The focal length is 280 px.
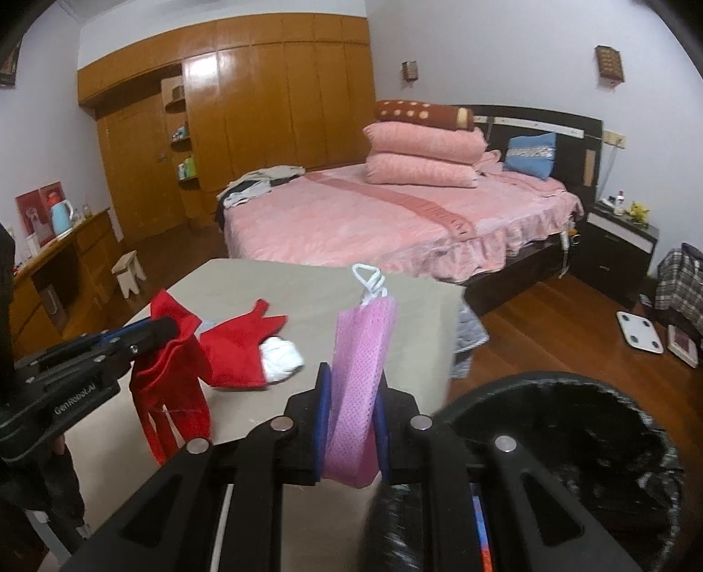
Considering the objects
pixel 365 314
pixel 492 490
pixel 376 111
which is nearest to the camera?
pixel 492 490

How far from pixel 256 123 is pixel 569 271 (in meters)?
3.248

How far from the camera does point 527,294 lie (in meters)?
1.231

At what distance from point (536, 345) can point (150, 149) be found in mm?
4142

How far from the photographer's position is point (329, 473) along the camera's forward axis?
9.1cm

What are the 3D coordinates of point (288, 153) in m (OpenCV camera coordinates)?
(-0.744, -1.578, 2.989)

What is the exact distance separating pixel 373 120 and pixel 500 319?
3212 millimetres

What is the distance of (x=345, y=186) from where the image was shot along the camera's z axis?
145.6 cm

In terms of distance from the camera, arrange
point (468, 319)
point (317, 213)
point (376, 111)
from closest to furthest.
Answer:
point (468, 319)
point (317, 213)
point (376, 111)

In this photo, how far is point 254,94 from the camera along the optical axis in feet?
8.024

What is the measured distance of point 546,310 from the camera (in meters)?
1.114

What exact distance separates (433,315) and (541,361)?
2.648ft

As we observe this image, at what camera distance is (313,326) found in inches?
15.56

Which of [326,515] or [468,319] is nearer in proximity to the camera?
[326,515]

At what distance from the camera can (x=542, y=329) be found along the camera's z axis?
1009mm

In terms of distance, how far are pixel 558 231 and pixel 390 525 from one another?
158.7 cm

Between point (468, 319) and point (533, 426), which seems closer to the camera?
point (533, 426)

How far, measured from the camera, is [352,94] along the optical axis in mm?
2949

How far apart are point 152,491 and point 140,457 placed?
0.289 meters

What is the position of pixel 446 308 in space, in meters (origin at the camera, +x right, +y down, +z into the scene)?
(0.148, 0.034, 0.417)

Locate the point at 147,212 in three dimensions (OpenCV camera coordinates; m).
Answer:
(-2.653, -0.992, 2.838)

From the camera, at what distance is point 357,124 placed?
3178 mm
